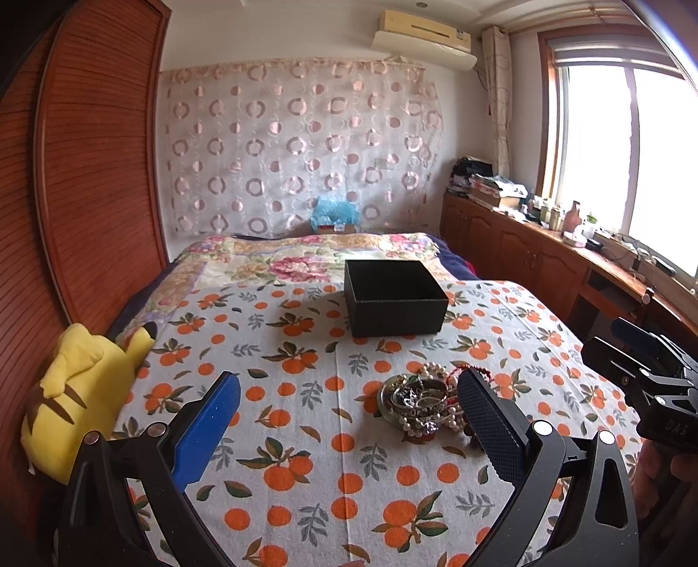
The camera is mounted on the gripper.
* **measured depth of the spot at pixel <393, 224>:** 221.6 cm
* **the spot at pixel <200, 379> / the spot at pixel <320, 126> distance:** 203.3 cm
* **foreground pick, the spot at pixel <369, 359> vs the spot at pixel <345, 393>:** the spot at pixel <345, 393>
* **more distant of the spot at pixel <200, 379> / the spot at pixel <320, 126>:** the spot at pixel <320, 126>
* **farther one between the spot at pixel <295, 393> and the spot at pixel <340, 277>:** the spot at pixel <340, 277>
